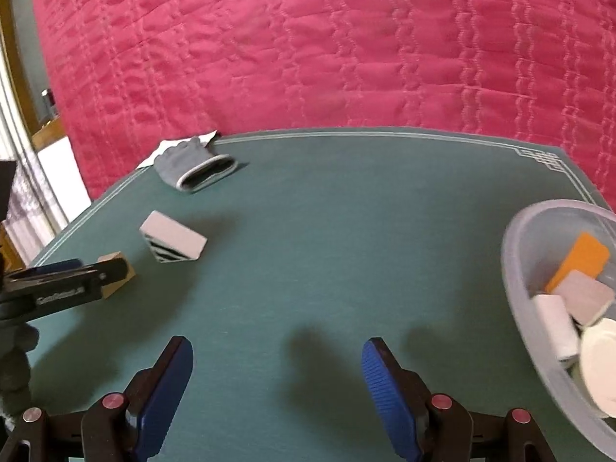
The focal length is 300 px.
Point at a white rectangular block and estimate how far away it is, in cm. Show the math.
Pixel: (173, 242)
Opposite edges: (159, 260), (179, 223)
Size in pixels = sqrt((179 - 159)^2 + (260 - 223)^2) = 42 px
True size ≈ 3.9 cm
Distance = focal length * true size / size in pixels = 300 * 3.9 / 42 = 27.9 cm
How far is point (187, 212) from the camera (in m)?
0.333
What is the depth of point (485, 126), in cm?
35.8
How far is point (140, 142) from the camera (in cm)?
62.1
